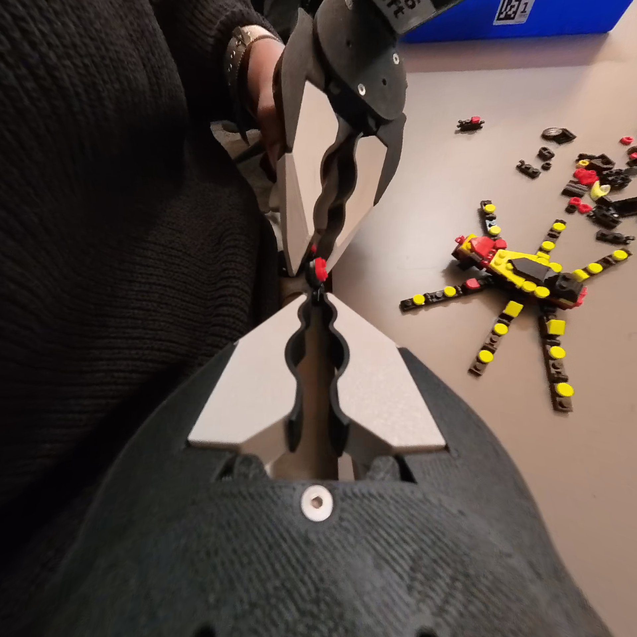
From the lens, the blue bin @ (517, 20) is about 35.7cm away.
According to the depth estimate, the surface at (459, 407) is 7.3cm from the camera.
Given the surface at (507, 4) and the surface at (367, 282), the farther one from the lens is the surface at (507, 4).
